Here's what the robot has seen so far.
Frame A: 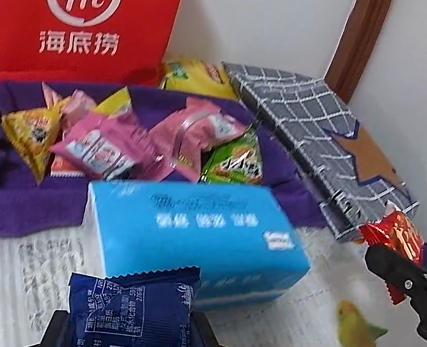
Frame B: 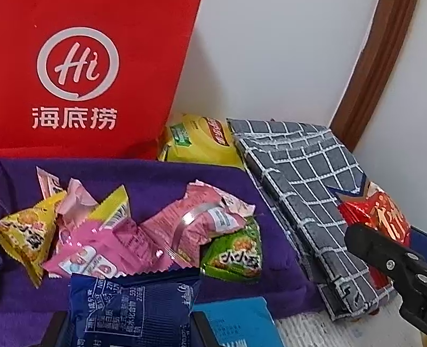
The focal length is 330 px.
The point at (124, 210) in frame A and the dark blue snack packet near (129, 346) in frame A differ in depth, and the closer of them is the dark blue snack packet near (129, 346) in frame A.
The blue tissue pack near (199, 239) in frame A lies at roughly 20.6 centimetres from the camera.
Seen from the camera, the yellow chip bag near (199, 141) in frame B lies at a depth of 47.1 centimetres.
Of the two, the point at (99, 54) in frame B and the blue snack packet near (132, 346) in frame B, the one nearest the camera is the blue snack packet near (132, 346) in frame B.
